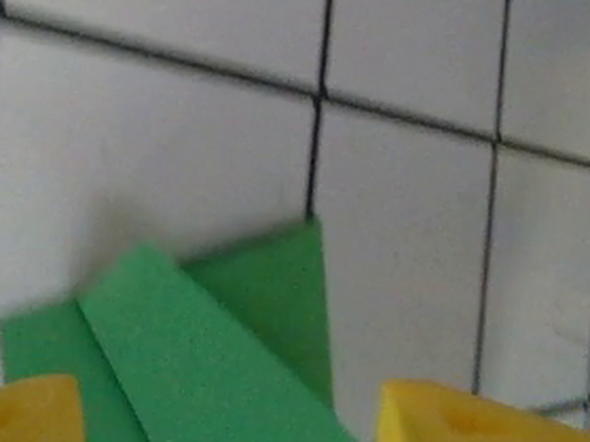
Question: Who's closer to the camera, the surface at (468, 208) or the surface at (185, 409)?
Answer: The surface at (185, 409) is nearer.

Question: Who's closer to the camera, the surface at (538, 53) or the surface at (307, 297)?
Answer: The surface at (307, 297) is nearer.

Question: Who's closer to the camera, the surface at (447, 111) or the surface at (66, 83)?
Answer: The surface at (66, 83) is nearer.

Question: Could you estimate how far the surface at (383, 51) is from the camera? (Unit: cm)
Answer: 25 cm or so.

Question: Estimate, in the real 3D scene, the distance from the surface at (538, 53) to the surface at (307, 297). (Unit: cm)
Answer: My estimate is 16 cm.

